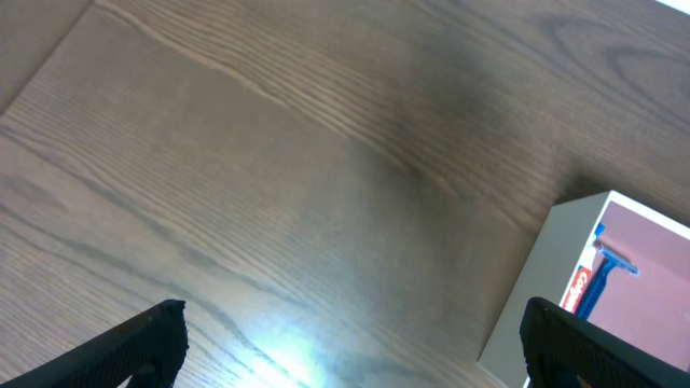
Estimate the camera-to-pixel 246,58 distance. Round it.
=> 42 cm
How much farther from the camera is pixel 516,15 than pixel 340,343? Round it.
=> 7 cm
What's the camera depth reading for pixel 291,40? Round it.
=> 43 cm
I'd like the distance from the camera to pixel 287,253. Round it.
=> 38 cm
